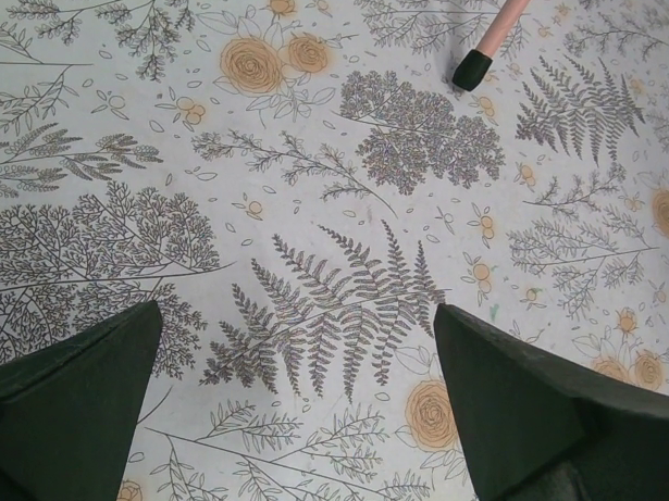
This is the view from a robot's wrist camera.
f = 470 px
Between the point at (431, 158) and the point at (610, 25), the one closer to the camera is the point at (431, 158).
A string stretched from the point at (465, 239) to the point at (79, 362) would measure 26.8 centimeters.
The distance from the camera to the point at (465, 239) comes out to 31.9 centimeters.
